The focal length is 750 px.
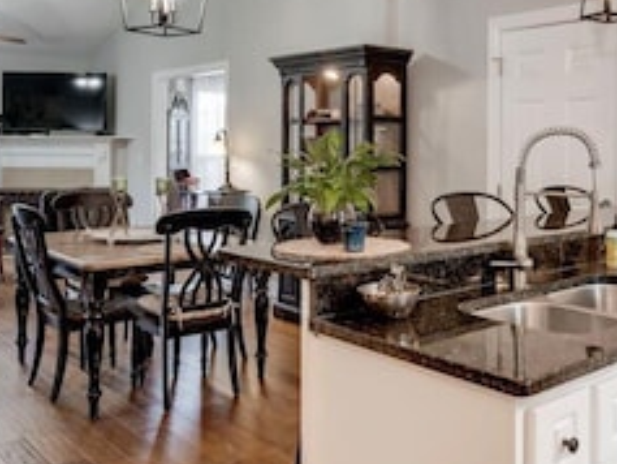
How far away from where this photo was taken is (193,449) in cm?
351

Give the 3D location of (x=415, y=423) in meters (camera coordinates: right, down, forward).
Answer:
(0.24, 0.40, 1.64)

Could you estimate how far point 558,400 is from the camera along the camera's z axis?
1460 millimetres

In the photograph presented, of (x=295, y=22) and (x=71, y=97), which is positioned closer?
(x=295, y=22)

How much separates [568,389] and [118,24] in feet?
28.2

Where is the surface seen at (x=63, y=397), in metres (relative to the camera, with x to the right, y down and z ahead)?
(-1.23, 0.83, 4.27)

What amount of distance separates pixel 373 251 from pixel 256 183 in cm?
470

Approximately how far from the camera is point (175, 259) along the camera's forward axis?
4016 mm

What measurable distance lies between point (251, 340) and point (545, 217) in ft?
8.44

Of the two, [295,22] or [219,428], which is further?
[295,22]

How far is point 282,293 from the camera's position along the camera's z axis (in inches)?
229

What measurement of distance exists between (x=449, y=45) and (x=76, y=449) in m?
3.09

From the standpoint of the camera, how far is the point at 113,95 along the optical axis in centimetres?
962

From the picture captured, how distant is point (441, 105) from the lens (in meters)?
4.86

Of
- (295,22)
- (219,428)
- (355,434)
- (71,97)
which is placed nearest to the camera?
(355,434)

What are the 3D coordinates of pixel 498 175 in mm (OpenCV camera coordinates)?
(1174, -348, 4443)

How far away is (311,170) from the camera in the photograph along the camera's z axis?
6.73 ft

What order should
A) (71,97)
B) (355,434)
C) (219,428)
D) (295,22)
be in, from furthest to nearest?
(71,97), (295,22), (219,428), (355,434)

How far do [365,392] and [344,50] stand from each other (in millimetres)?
3589

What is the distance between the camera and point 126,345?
206 inches

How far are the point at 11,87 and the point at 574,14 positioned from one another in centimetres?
752

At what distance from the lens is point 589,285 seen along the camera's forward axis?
2347 mm
